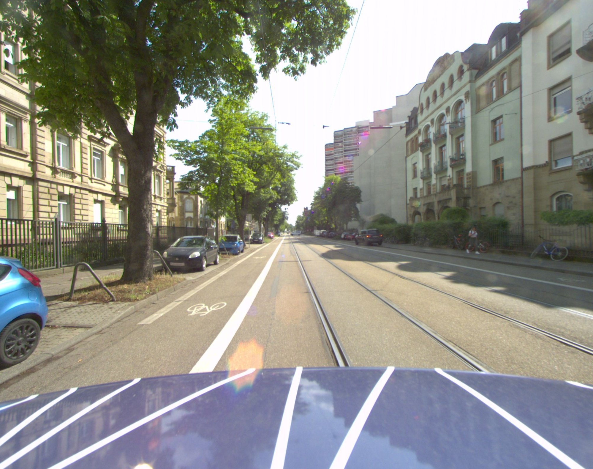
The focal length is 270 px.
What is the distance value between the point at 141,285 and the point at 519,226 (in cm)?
2499

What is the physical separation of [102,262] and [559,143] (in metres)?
27.6

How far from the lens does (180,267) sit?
10659 millimetres

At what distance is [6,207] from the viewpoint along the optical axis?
1393 cm

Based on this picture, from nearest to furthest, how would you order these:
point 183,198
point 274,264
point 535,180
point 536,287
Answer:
point 536,287 → point 274,264 → point 535,180 → point 183,198

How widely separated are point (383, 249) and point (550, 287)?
50.9 ft

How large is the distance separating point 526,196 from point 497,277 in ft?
48.8

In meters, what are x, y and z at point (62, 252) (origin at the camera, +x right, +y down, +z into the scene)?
(-8.79, 0.67, 10.28)

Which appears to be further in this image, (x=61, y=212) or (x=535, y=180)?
(x=535, y=180)

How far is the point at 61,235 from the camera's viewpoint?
33.5 feet

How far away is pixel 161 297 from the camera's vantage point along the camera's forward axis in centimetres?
712

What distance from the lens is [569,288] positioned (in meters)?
7.40

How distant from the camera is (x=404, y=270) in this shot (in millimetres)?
10971

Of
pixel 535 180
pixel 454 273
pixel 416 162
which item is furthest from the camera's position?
pixel 416 162

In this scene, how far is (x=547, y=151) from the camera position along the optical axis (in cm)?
1818

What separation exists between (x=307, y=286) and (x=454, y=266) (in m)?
7.63

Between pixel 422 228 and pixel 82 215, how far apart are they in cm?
2597

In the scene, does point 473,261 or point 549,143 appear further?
point 549,143

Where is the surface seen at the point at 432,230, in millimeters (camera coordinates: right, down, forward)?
(10857, -296, 21420)

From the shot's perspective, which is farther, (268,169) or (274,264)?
(268,169)

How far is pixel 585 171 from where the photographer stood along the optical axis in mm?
14938

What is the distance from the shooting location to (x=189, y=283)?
30.2 ft

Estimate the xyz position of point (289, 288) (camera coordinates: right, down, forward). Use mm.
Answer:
(-192, 1581, 7986)
